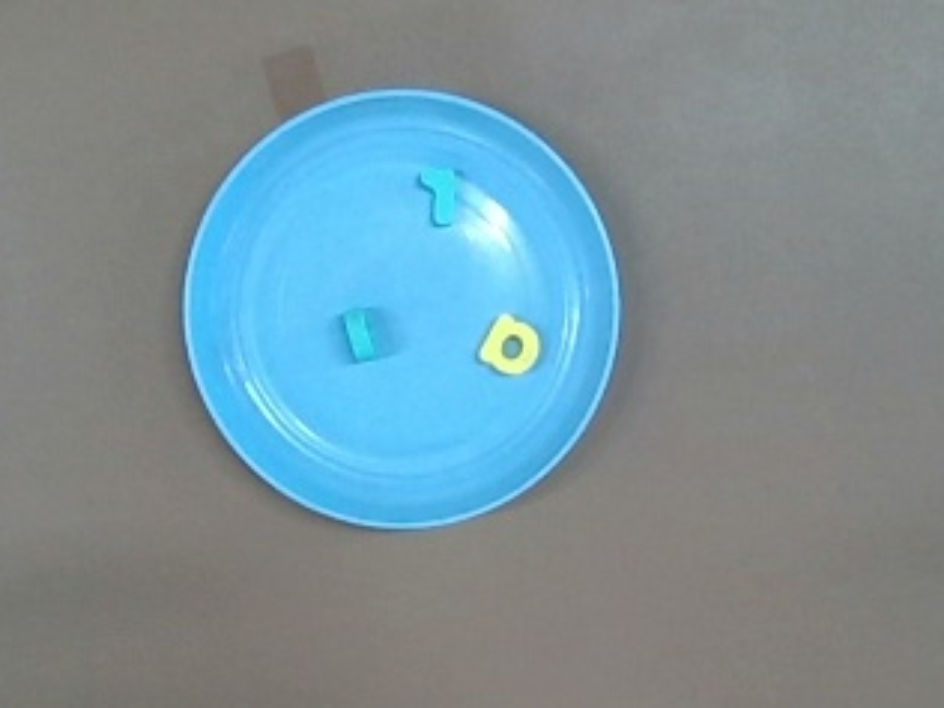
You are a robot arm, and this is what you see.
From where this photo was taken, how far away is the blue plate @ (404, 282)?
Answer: 54 cm.
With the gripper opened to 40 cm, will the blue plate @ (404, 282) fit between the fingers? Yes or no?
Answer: Yes
